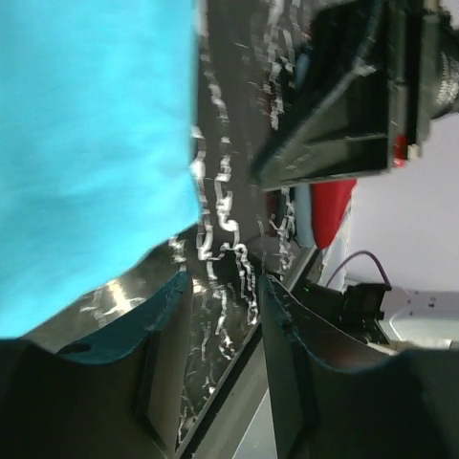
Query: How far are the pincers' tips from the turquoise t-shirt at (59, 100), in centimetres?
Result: about 10.6 cm
